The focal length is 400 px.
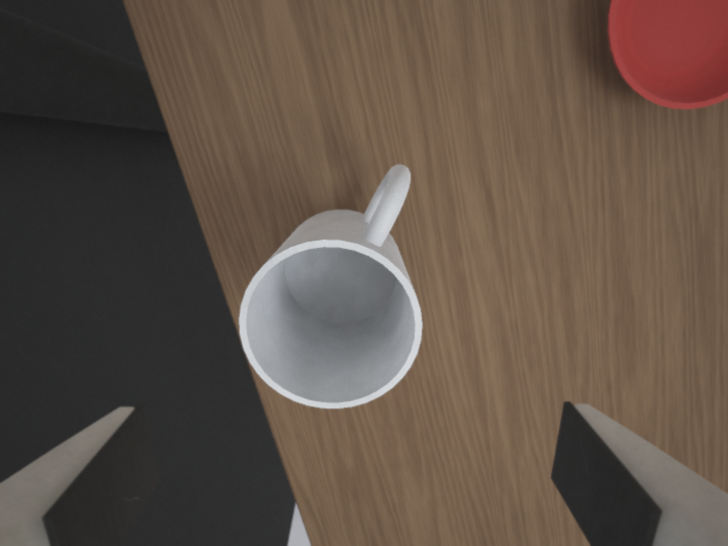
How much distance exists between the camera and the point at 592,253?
10.50 inches

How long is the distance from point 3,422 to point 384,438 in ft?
1.083

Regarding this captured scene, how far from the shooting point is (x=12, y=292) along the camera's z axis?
384mm

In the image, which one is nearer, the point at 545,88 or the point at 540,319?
the point at 545,88

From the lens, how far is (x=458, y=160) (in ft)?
0.820

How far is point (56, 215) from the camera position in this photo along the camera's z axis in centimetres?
45.7

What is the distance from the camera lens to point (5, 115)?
0.420m

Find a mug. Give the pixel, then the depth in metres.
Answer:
(336, 306), 0.272 metres

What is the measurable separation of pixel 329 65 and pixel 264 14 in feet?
0.145

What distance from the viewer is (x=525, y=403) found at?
0.298 m

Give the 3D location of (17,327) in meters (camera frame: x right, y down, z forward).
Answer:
(-0.327, 0.051, 0.382)

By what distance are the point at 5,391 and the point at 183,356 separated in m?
0.299

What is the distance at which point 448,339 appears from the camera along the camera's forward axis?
0.931 ft

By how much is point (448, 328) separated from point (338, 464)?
5.46 inches

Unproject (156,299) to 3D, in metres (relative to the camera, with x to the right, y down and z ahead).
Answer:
(-0.315, 0.041, 0.613)

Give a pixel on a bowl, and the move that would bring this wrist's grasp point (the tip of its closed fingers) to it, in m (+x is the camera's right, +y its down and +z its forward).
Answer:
(671, 50), offset (0.176, -0.157, 0.156)

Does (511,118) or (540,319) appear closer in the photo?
(511,118)

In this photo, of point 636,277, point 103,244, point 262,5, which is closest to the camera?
point 262,5

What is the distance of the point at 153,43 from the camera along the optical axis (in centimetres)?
23.1
